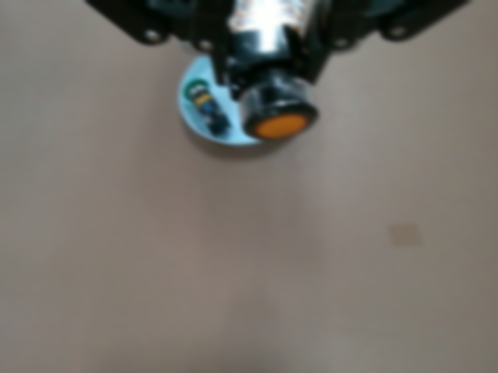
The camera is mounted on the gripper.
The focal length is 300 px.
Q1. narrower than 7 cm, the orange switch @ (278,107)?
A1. yes

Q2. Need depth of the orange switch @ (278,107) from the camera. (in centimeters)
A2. about 12.9 cm

